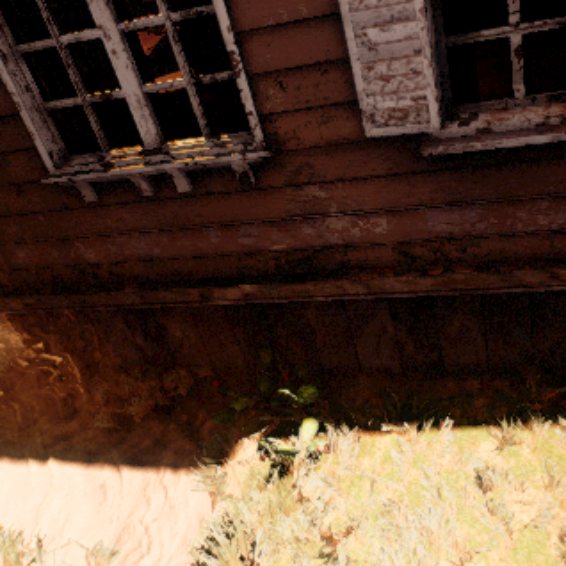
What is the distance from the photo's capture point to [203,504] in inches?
141

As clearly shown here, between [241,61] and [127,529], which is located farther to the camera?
[127,529]

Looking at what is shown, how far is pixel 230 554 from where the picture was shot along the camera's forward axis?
306 centimetres

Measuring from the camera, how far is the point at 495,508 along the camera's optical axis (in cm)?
297

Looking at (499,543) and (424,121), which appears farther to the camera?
(499,543)

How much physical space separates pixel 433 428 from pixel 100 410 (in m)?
2.29

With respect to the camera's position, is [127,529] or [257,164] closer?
[257,164]

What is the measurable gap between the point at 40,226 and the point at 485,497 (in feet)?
10.4

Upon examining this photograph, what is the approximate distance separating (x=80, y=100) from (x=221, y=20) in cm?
106

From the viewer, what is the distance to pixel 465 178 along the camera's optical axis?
284 cm

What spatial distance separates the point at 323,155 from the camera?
2983mm

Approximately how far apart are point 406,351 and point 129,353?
2164 millimetres

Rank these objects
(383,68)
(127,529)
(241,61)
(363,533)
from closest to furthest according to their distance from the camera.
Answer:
(383,68) → (241,61) → (363,533) → (127,529)

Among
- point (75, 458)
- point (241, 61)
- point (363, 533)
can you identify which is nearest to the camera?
point (241, 61)

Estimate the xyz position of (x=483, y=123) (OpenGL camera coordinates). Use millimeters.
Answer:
(961, 765, -2584)

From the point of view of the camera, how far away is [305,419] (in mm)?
3683

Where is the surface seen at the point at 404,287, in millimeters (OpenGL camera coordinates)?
(710, -11, -3238)

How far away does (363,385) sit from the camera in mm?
3955

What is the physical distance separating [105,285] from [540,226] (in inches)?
110

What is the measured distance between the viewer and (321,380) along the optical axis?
4019 millimetres

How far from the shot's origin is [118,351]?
4637 mm

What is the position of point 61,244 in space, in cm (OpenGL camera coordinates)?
(-146, 28, -393)

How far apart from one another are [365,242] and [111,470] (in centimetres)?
228
